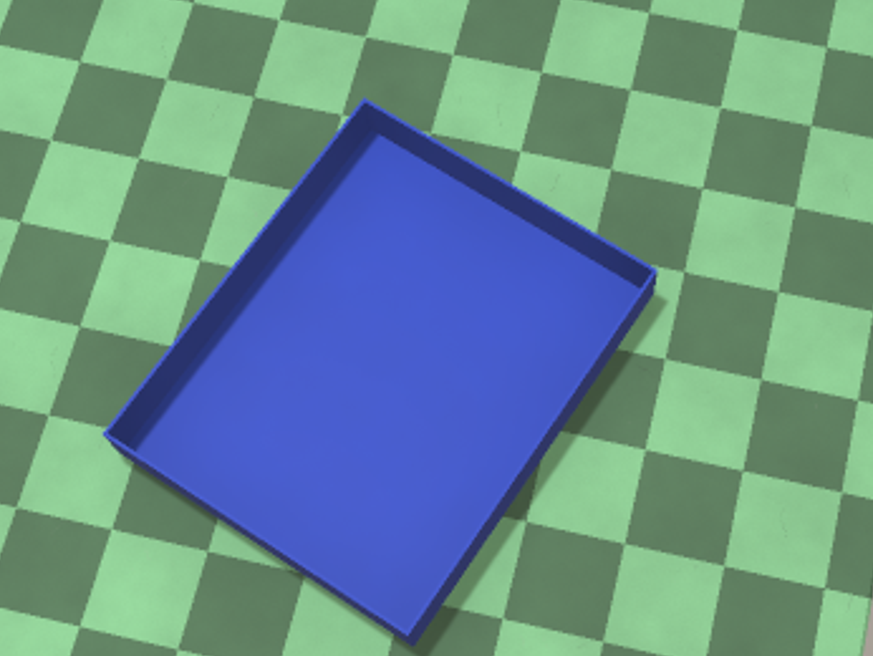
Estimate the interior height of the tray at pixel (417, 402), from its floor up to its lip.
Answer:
2.8 centimeters
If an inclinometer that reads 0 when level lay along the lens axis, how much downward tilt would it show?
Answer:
68°
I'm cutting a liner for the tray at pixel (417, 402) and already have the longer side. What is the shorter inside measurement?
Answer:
17.2 centimeters
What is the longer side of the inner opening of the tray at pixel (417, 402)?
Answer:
21.1 centimeters
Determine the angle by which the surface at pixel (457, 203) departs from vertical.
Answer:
90°
